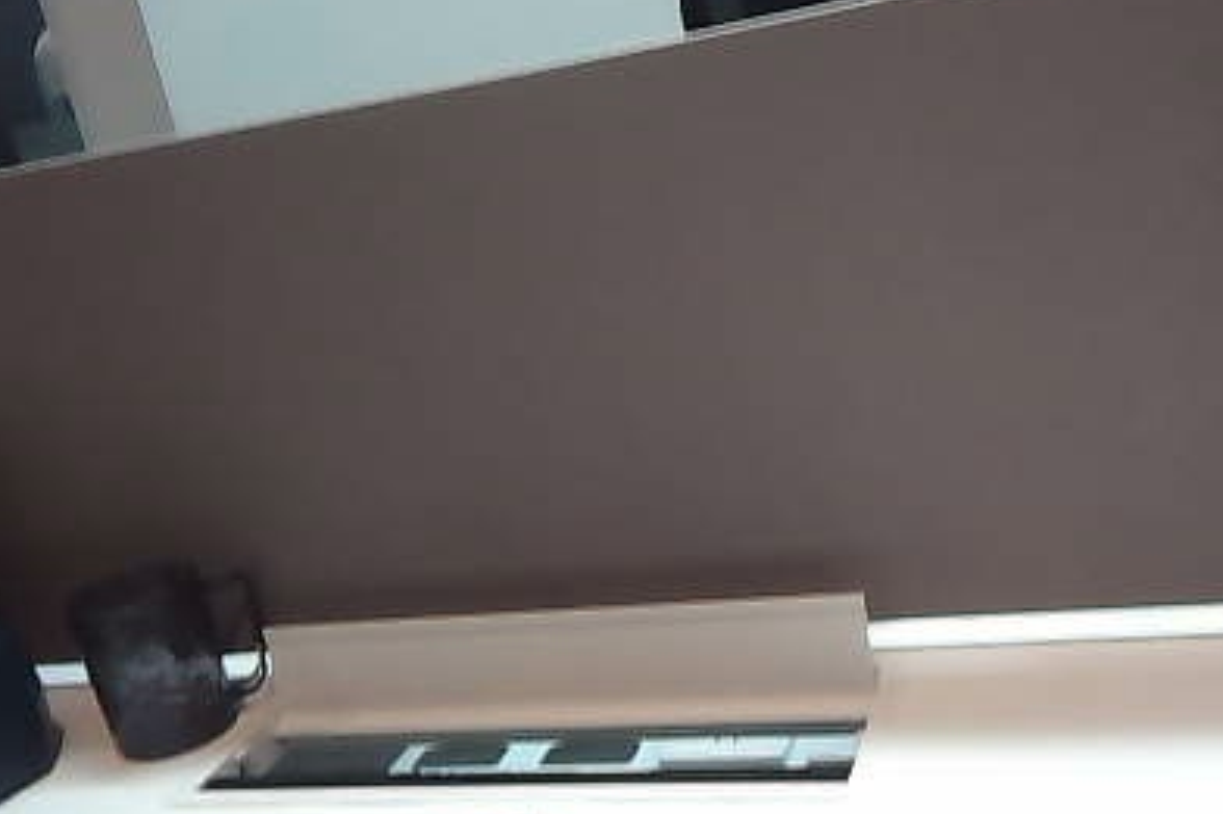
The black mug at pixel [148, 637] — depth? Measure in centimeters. Approx. 82.9 centimeters
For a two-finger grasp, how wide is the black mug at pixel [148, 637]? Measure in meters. Approx. 0.102 meters
